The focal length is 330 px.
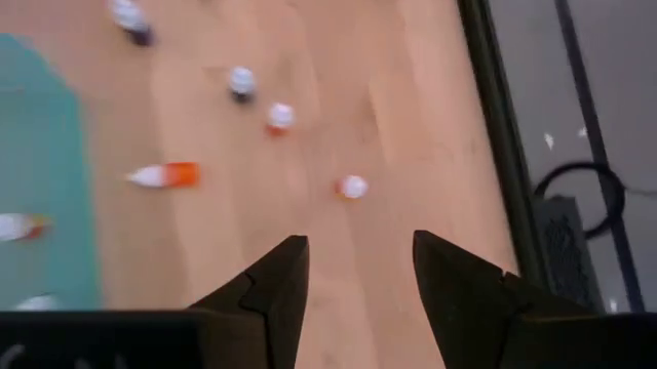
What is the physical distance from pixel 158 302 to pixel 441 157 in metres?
0.274

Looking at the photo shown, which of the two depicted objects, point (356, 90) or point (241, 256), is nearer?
point (241, 256)

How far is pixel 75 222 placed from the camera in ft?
0.822

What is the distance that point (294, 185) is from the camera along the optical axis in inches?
11.23

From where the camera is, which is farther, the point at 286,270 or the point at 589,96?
the point at 589,96

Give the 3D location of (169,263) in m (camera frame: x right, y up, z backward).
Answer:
(-0.127, -0.061, -0.261)

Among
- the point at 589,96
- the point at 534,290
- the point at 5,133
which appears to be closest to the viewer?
the point at 534,290

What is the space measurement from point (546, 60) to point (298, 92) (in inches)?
51.50

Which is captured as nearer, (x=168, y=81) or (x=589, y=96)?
(x=168, y=81)

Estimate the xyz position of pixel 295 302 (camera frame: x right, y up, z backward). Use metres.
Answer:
(-0.009, -0.028, -0.081)

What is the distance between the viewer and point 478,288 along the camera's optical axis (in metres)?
0.068

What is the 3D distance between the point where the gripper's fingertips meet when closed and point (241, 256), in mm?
187

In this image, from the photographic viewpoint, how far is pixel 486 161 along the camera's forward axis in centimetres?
32.2

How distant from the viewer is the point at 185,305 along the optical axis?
0.260 meters

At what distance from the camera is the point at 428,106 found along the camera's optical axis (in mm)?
316

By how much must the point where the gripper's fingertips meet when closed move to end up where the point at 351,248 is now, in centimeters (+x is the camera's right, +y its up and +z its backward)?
(0.8, -3.5, -18.1)

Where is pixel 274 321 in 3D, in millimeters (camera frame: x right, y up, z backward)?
(-11, -25, -63)

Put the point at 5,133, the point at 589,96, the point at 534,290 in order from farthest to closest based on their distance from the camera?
the point at 589,96 > the point at 5,133 > the point at 534,290

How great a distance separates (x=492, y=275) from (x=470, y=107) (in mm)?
289

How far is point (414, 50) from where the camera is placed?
31.8cm

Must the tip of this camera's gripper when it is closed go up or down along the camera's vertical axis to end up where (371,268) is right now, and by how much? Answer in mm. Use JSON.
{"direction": "down", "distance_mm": 53}

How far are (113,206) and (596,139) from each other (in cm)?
164.7

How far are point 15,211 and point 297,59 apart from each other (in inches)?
9.77

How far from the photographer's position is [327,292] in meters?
0.283

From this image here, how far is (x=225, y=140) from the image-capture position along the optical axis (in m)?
0.277

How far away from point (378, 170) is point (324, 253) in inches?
3.47

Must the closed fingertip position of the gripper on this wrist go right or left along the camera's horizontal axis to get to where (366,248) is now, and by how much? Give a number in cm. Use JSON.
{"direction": "right", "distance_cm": 2.2}
